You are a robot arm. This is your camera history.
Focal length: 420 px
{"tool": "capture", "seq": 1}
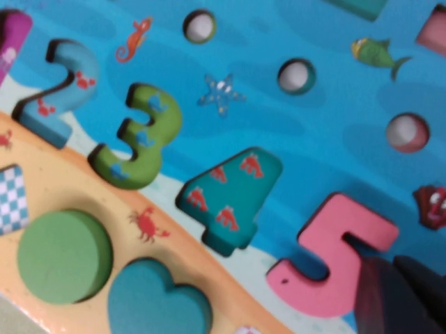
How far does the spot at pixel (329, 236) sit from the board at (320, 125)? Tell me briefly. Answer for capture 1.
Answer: About 34 millimeters apart.
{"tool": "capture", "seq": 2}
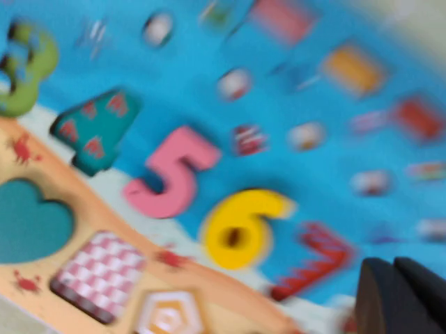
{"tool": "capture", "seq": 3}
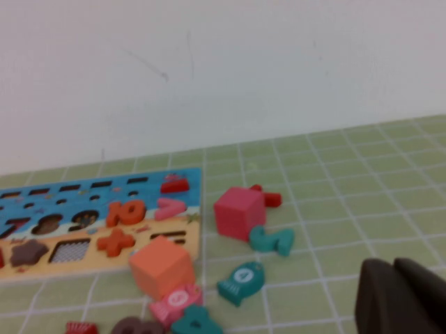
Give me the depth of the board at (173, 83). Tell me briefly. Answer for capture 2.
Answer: Roughly 172 millimeters from the viewpoint.
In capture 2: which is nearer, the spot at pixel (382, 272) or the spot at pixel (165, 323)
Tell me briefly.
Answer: Should be the spot at pixel (382, 272).
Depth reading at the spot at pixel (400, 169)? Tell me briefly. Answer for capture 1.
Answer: Estimated at 123 millimeters.
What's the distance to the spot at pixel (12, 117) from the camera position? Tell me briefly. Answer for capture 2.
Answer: Roughly 173 millimeters.
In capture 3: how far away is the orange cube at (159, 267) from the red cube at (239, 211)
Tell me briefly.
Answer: Roughly 97 millimeters.
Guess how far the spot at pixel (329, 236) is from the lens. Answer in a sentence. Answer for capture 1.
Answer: Its depth is about 121 millimeters.
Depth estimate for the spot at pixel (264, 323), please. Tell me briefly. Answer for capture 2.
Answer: 197 millimeters from the camera.
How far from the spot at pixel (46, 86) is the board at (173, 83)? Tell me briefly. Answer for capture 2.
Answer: About 52 millimeters.
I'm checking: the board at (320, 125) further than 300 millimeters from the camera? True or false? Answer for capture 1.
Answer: False
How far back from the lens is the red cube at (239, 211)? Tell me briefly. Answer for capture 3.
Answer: Somewhere near 389 millimeters.
